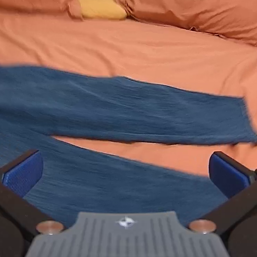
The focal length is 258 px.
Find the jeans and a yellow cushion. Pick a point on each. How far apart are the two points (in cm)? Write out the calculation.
Jeans: pixel (26, 99), depth ~ 51.0 cm
Yellow cushion: pixel (101, 3), depth ~ 99.1 cm
Offset across the image ~ 39.3 cm
Depth offset = 99.1 - 51.0 = 48.1 cm
Straight-line distance = sqrt(offset across the image**2 + depth offset**2) = sqrt(39.3**2 + 48.1**2) = 62.1 cm
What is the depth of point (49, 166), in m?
0.403
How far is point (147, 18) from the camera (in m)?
0.999
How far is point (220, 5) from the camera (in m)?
0.951
